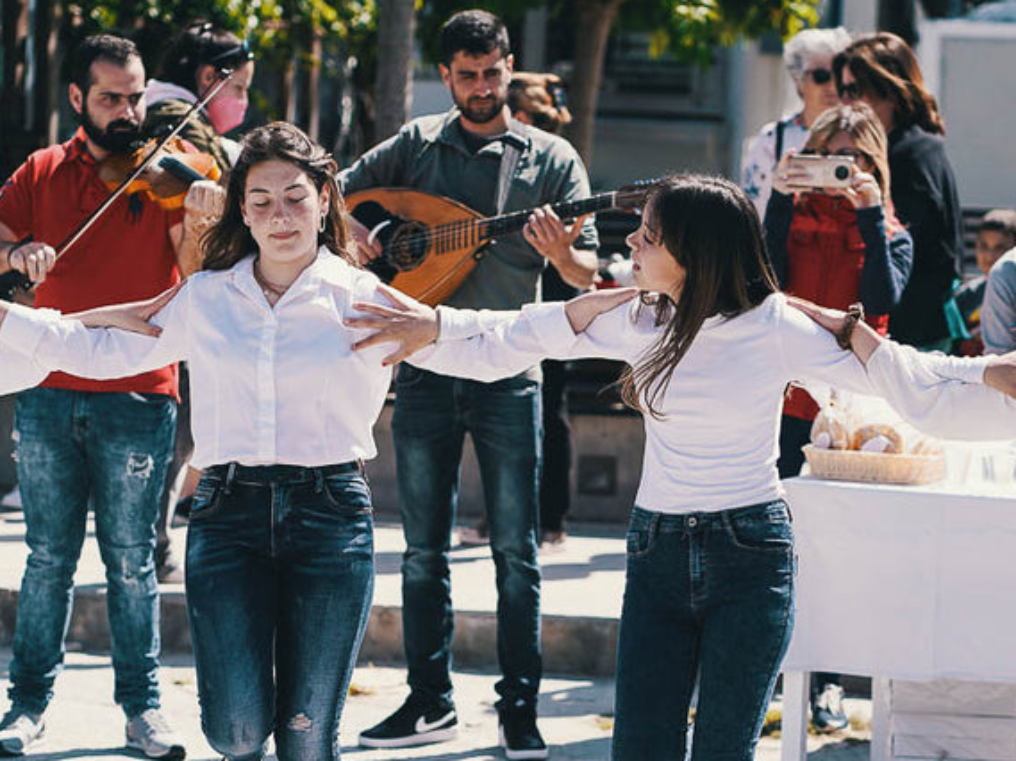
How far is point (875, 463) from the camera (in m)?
6.508
